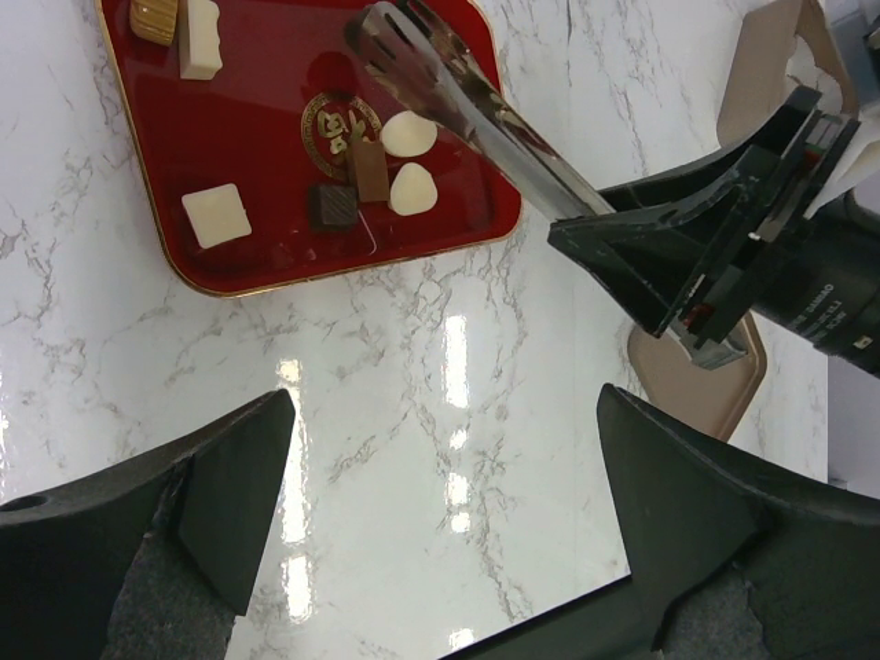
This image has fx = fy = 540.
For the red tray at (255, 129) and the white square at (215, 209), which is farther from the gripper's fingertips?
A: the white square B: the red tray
B
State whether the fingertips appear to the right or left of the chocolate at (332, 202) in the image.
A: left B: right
B
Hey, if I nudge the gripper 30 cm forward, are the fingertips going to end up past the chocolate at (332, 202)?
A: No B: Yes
B
